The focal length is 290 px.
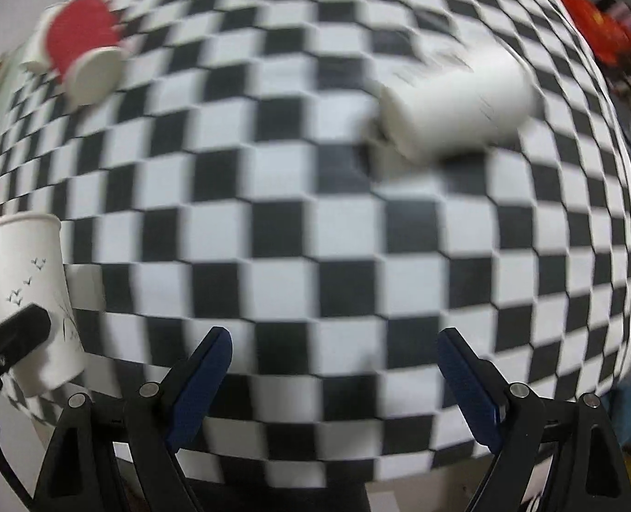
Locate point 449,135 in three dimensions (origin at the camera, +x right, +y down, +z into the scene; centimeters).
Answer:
(7.6, -6.9, 13.9)

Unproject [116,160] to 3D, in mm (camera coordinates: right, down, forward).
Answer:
(-167, -78, 185)

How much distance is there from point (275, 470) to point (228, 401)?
7.4 cm

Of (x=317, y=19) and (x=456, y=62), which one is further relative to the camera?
(x=317, y=19)

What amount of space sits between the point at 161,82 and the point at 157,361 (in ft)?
0.75

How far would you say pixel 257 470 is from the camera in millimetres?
182

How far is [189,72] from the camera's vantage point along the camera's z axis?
0.604 feet

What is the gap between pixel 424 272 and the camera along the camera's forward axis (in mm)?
180

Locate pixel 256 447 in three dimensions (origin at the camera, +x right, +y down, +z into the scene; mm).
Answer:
(-49, 149, 182)

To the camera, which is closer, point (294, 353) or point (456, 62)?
point (456, 62)

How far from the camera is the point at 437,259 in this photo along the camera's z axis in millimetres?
180

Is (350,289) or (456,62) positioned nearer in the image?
(456,62)

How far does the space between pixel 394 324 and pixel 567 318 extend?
17.3cm

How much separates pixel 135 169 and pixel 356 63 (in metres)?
0.19

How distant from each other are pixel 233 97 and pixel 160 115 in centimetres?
6.4

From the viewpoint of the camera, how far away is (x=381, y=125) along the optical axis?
17.8 centimetres

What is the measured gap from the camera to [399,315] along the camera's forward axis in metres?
0.18

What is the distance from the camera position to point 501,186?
178mm

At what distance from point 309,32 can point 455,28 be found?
0.459ft

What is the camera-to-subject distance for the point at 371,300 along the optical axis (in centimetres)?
18.1

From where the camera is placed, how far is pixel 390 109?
147mm
